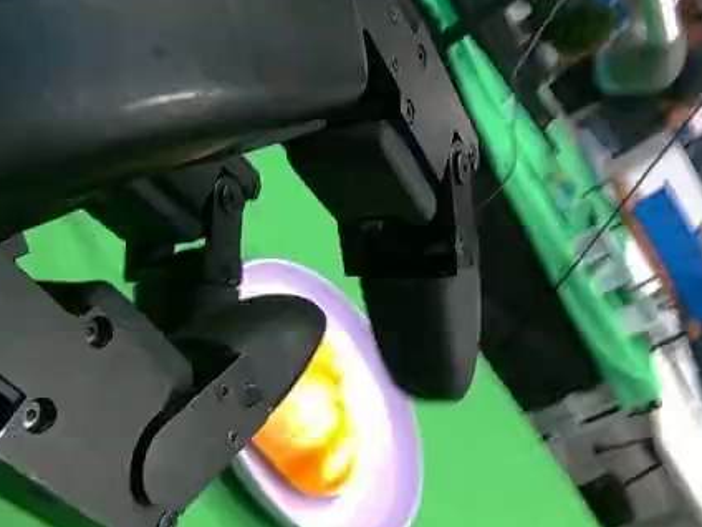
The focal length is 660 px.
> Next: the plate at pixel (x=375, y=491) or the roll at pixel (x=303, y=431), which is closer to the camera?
The roll is the nearer one.
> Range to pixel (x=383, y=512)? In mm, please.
That's 417 mm.
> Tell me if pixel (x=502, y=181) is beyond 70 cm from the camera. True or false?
True.
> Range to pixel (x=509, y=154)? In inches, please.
Roughly 37.2 in from the viewpoint.
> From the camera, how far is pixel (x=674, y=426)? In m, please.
Close to 1.237 m.
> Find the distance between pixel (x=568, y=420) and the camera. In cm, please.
The depth is 109.6 cm.
